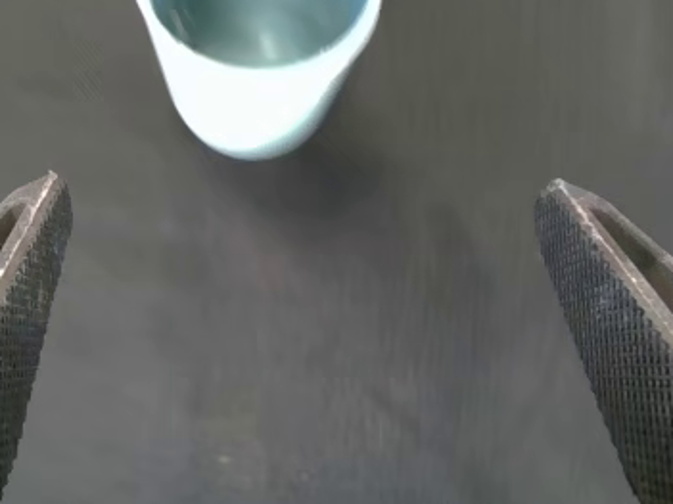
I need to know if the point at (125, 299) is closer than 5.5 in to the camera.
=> No
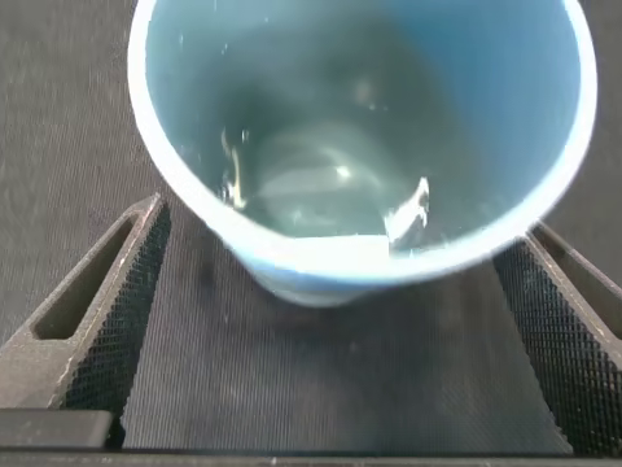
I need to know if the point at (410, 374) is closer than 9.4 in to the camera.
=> Yes
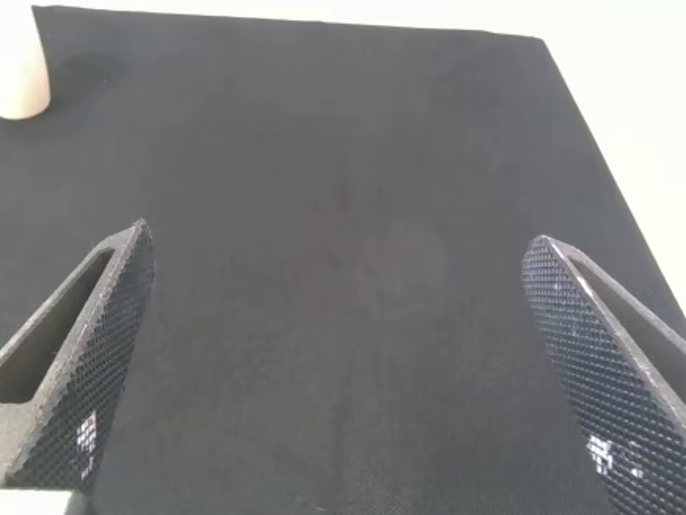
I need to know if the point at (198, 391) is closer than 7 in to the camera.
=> No
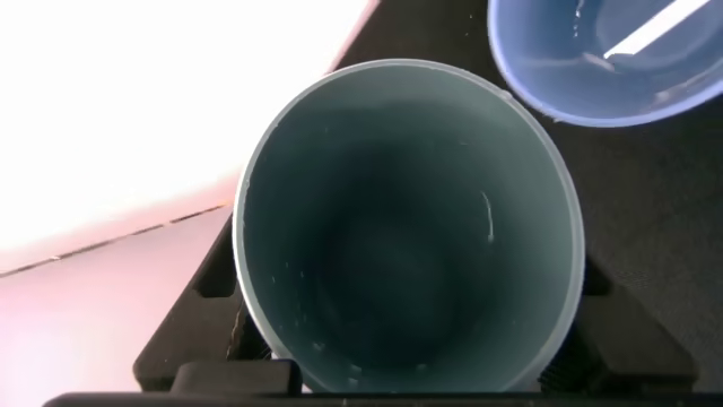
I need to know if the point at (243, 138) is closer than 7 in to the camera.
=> No
